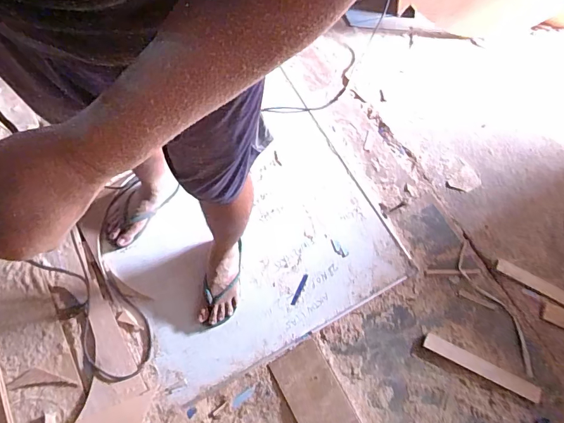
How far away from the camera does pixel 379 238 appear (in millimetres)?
1154

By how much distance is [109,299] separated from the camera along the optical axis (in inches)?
40.86

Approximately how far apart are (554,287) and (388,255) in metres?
0.46

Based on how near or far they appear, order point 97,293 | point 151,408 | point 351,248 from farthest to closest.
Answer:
point 351,248
point 97,293
point 151,408

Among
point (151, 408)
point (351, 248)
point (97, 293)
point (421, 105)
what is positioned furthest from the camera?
point (421, 105)

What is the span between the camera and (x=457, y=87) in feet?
4.96

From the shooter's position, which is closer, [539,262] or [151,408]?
[151,408]

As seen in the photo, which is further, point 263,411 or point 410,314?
point 410,314

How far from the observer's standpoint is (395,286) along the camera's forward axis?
43.29 inches

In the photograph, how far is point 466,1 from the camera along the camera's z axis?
1.45 metres

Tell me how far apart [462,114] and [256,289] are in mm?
973

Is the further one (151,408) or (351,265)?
(351,265)

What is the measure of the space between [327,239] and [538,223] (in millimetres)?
661

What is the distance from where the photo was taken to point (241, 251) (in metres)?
1.12

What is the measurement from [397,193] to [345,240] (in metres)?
0.24

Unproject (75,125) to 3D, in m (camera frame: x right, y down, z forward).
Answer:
(-0.146, -0.061, 0.281)

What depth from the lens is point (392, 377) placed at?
39.57 inches

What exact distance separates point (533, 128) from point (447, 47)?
44.9cm

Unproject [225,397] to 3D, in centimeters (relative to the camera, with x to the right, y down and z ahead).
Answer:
(-13.7, 45.6, 97.0)

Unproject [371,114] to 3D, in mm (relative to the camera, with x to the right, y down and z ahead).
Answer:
(309, -335, 1378)

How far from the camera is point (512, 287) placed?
3.667ft

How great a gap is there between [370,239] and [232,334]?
1.540ft

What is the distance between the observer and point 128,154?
0.928 feet
